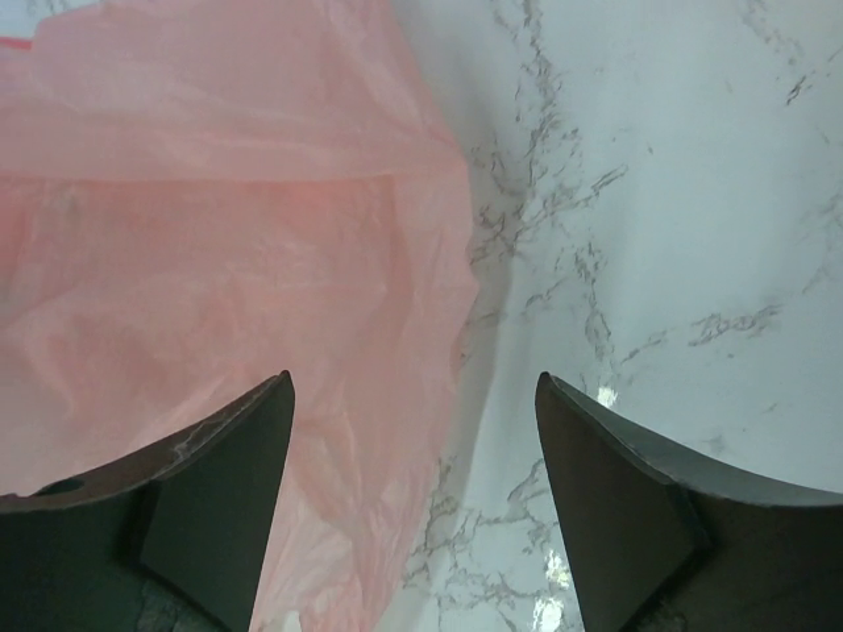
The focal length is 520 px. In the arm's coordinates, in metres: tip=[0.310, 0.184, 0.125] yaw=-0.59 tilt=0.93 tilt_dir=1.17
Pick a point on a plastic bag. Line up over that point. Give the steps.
Plastic bag: pixel (235, 183)
Going straight down, the gripper lands at: (470, 368)
Offset right in the picture: about -0.121 m
Offset up in the picture: about 0.097 m
Picture right, in the arm's axes = (cos(yaw), sin(yaw)) = (cos(-0.59), sin(-0.59)) = (0.831, -0.556)
Picture up, in the arm's axes = (-sin(yaw), cos(yaw)) = (0.556, 0.831)
Move = offset right * picture right + offset up * picture up = -0.121 * (0.831, -0.556) + 0.097 * (0.556, 0.831) = (-0.047, 0.148) m
Target = tip + move = (0.310, 0.184) + (-0.047, 0.148) = (0.263, 0.332) m
Length of the move = sqrt((-0.047)^2 + 0.148^2) = 0.155 m
Lined up before moving (within 0.02 m)? 0.155 >= 0.02, so no
